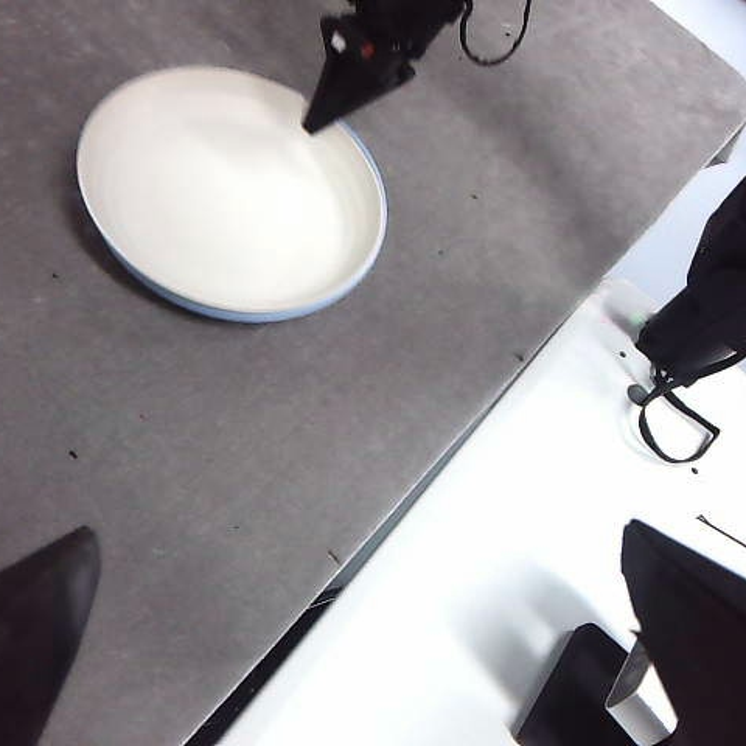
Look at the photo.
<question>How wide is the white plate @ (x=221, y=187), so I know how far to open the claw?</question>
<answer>21.6 centimeters</answer>
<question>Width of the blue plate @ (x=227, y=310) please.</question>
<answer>21.7 centimeters</answer>
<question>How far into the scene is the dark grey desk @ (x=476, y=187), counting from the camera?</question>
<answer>62.8 centimeters</answer>
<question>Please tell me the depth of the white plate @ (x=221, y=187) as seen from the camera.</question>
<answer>51.5 centimeters</answer>
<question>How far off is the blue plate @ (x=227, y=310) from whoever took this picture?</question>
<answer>45.5 centimeters</answer>
